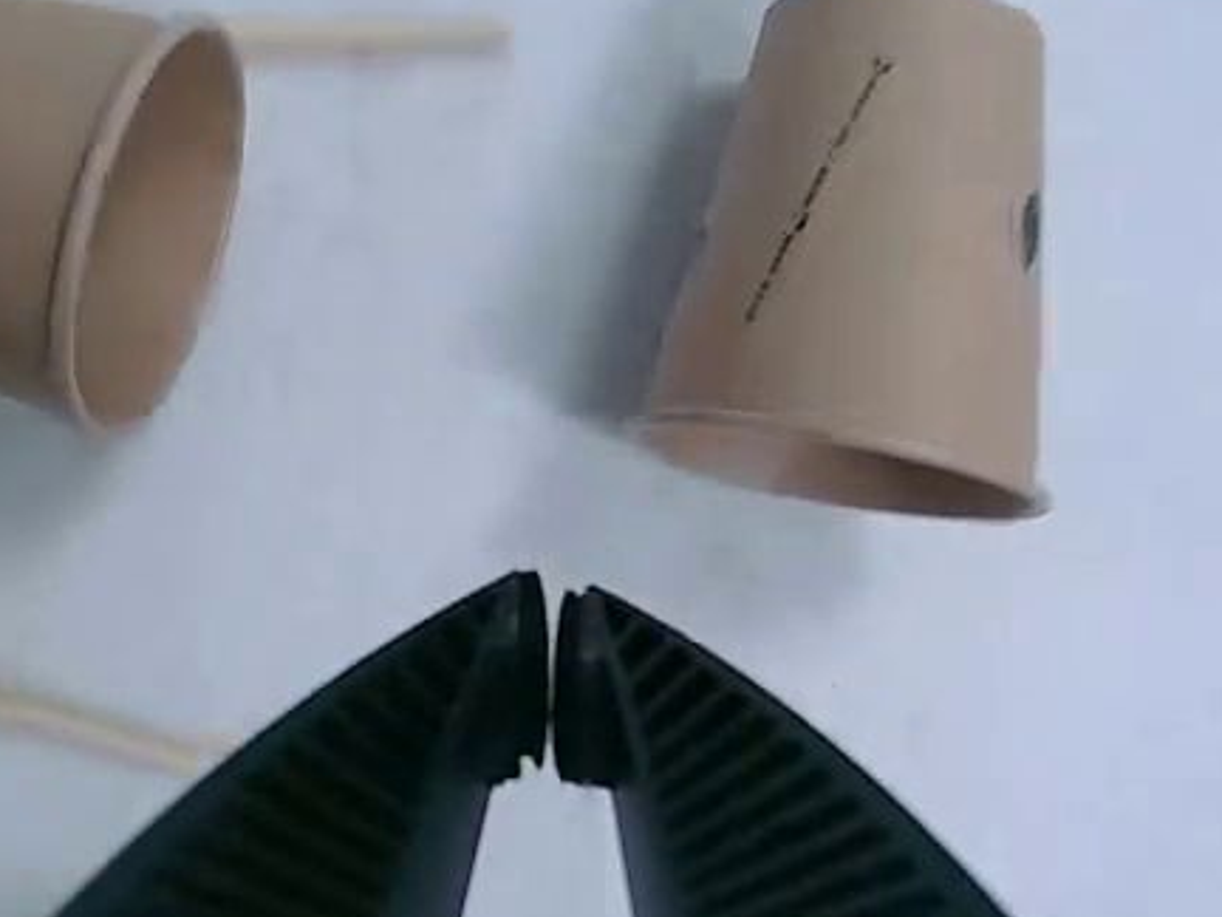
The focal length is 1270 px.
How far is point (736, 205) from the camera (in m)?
0.217
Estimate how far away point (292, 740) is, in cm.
10.8
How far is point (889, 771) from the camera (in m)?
0.270
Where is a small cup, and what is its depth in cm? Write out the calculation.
Position in the image: (861, 250)
Edge pixels: (700, 246), (1042, 246)
Apparent size = 1042 - 700 = 342 px
Actual size: about 5.7 cm
Depth = focal length * actual size / apparent size = 1270 * 5.7 / 342 = 21.2 cm
